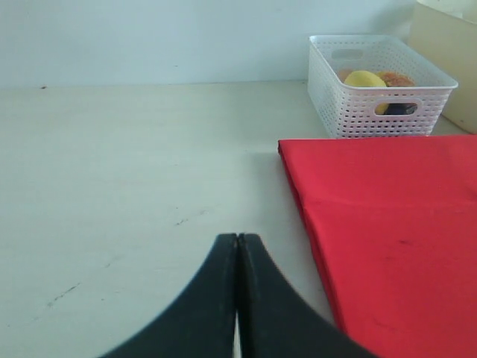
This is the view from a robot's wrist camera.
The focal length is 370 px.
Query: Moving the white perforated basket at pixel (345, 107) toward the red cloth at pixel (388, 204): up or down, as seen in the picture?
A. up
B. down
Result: B
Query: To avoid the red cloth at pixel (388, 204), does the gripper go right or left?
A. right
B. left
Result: B
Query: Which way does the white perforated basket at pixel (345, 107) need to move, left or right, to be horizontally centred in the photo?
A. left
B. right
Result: A
